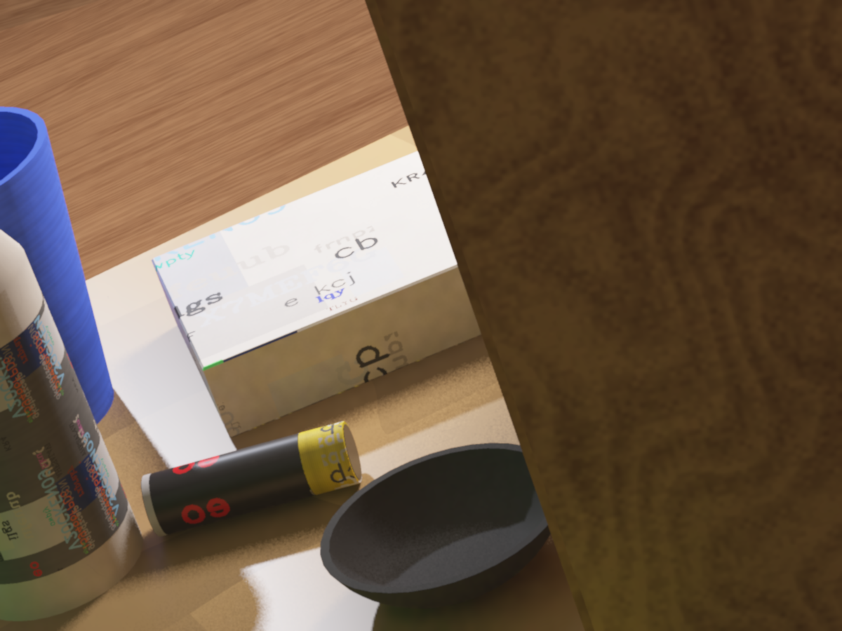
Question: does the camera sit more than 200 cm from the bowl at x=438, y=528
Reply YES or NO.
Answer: NO

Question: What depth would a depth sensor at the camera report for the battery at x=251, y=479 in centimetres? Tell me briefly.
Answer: About 111.8 cm from the camera.

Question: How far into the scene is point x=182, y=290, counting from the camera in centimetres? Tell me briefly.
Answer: Roughly 122.3 cm.

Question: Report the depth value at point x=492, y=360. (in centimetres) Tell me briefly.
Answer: Point x=492, y=360 sits about 86.9 cm away.

